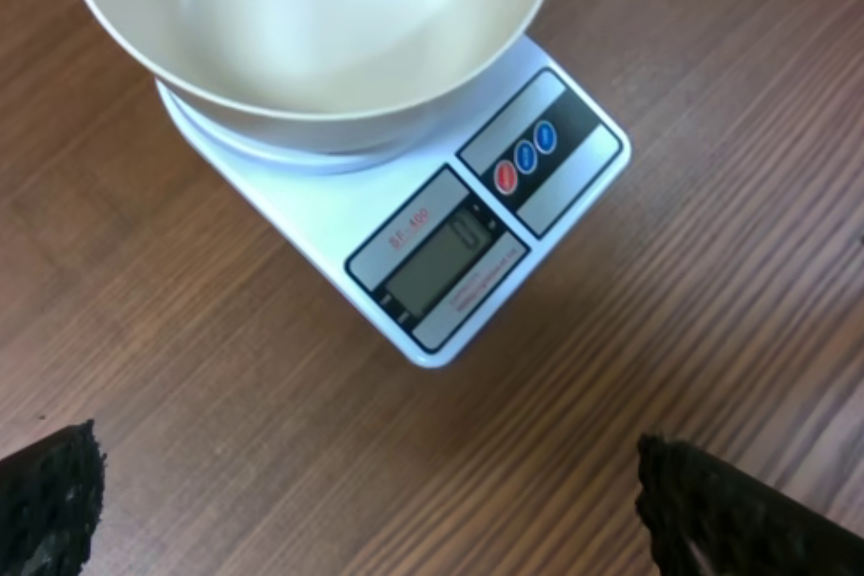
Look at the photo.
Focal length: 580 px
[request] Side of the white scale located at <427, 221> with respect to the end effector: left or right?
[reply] Right.
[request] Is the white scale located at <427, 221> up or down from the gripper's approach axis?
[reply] Down.
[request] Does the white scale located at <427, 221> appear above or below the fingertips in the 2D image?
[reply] Above.
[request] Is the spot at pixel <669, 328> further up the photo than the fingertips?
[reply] Yes.
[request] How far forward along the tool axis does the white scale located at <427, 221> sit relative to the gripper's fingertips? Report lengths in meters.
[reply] 0.166 m.
